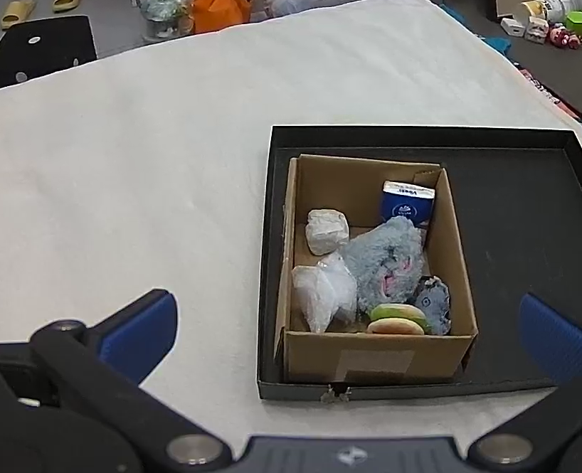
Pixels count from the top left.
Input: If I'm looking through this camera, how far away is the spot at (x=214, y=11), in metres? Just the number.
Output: 1.459
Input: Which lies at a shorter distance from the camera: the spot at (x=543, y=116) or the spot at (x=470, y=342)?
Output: spot at (x=470, y=342)
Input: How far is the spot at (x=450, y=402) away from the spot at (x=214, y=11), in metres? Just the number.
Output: 1.360
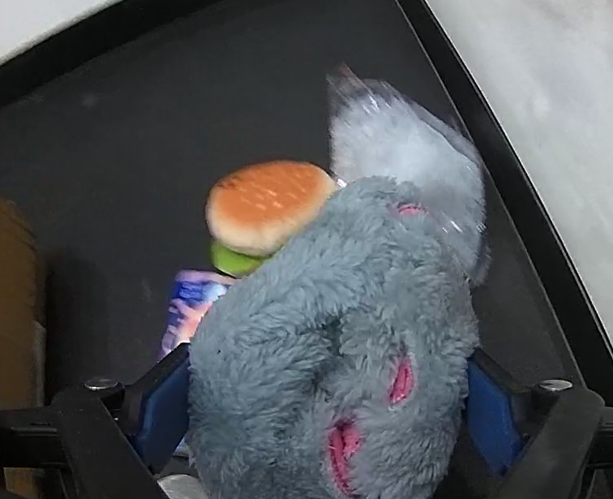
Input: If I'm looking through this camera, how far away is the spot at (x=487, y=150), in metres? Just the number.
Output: 0.218
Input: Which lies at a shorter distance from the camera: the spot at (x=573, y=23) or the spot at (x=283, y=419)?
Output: spot at (x=283, y=419)
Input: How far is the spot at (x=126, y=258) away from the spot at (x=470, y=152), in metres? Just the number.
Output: 0.150
